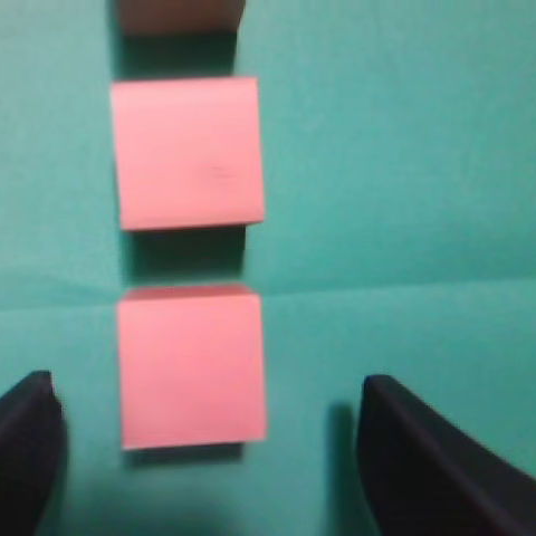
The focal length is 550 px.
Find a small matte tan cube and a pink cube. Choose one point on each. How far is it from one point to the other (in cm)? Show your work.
Small matte tan cube: at (141, 17), depth ≈ 12.9 cm
Pink cube: at (189, 341), depth ≈ 11.3 cm
Gap across the image ≈ 7.4 cm
Depth gap = 12.9 - 11.3 = 1.6 cm
Total distance = sqrt(gap across the image^2 + depth gap^2) = sqrt(7.4^2 + 1.6^2) = 7.6 cm
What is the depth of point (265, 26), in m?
0.144
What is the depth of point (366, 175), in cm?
14.6
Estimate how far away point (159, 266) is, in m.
0.142
